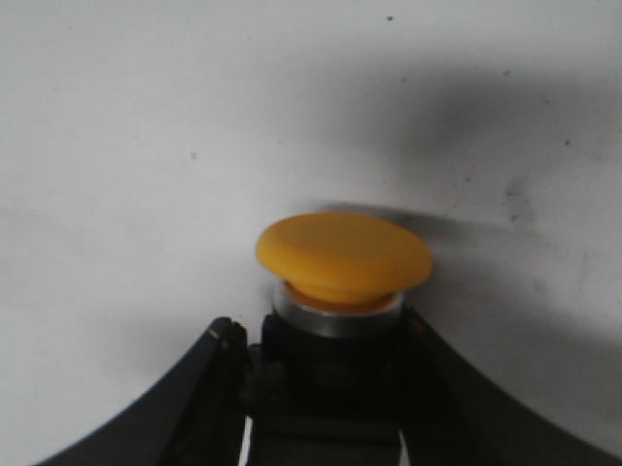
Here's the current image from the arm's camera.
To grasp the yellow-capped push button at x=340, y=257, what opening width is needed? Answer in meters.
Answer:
Around 0.038 meters, I'd say.
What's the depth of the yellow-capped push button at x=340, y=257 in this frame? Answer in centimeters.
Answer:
That's 9.9 centimeters.
